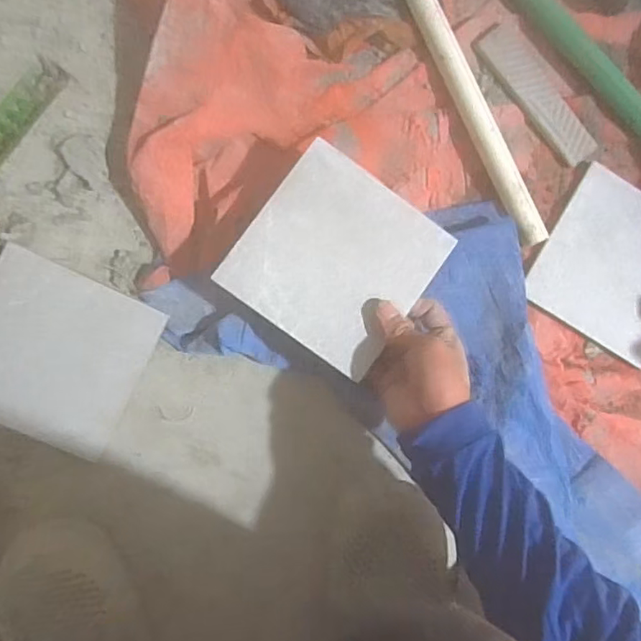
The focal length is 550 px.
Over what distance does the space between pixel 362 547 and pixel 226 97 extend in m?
0.419

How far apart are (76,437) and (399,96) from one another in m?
0.424

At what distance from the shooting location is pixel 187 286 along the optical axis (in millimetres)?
503

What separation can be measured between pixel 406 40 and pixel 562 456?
409mm

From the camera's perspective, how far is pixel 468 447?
1.300 feet

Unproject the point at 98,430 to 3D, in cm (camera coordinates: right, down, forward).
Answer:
(-19.7, 9.7, 51.8)

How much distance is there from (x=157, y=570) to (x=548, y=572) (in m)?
0.352

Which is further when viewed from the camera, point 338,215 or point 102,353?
point 102,353

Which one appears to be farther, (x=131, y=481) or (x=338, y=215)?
(x=131, y=481)

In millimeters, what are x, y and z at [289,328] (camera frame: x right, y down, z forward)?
(-25, 6, 456)

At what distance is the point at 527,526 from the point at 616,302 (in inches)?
9.84

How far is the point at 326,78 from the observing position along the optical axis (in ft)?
1.626

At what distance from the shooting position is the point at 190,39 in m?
0.467

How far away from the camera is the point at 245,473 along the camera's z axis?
524 mm

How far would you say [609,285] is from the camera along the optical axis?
0.502 meters

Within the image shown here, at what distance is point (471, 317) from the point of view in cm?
49.7

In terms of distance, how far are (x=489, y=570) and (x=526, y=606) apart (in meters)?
0.030

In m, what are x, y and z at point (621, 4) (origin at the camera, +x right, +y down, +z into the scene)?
(0.275, -0.289, 0.470)

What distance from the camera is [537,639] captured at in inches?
13.36

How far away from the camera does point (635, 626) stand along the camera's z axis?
34.4 cm
